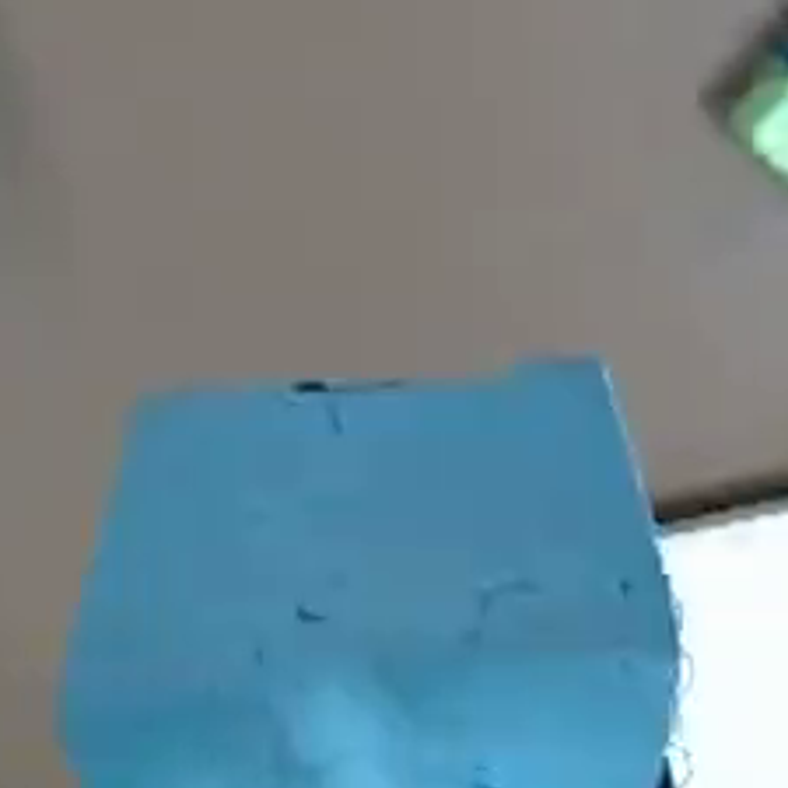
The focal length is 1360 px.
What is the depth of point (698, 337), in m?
0.38
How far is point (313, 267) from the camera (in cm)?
35.8
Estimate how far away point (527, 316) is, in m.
0.37
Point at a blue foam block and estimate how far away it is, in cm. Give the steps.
Location: (369, 705)
Opposite edges: (73, 759), (670, 713)
Apparent size = √((670 − 73)² + (759 − 713)²) = 599 px
Actual size ≈ 5.6 cm
Distance from the camera = focal length × actual size ÷ apparent size = 1360 × 5.6 ÷ 599 = 12.7 cm
